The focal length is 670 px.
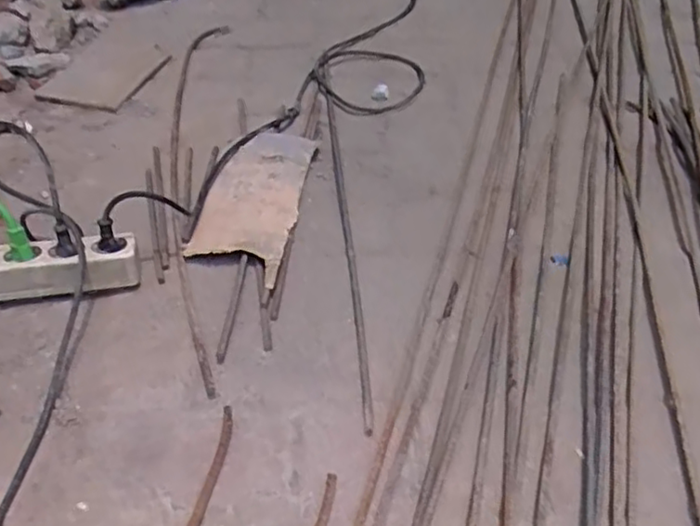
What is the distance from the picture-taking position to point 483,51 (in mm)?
1121

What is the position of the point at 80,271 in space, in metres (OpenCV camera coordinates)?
(-0.288, 0.009, 0.714)

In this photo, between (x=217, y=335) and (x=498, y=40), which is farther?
(x=498, y=40)

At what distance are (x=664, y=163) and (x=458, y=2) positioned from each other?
1.769ft

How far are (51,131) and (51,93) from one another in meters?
0.10

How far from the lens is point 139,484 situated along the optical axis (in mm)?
577

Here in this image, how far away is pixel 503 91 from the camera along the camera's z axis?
1.03 meters

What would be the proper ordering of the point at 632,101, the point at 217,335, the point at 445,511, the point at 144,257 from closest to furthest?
the point at 445,511, the point at 217,335, the point at 144,257, the point at 632,101

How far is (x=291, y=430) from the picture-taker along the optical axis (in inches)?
24.26

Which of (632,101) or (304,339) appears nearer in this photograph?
(304,339)

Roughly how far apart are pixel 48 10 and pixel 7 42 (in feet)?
0.30

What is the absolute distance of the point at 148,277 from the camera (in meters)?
0.76

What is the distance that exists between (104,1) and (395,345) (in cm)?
97.5

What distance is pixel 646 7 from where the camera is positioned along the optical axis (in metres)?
1.23

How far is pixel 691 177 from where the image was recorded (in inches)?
33.92

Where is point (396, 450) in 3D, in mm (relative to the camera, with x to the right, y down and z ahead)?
(42, 166, 593)

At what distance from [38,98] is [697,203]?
937 mm

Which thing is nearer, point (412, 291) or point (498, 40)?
point (412, 291)

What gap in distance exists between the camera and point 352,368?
0.66 m

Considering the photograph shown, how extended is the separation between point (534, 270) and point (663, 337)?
0.494 feet

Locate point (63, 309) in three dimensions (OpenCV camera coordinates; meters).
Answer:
(-0.311, 0.051, 0.726)

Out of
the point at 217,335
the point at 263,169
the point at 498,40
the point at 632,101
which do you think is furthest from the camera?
the point at 498,40

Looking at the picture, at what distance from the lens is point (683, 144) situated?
2.998 ft
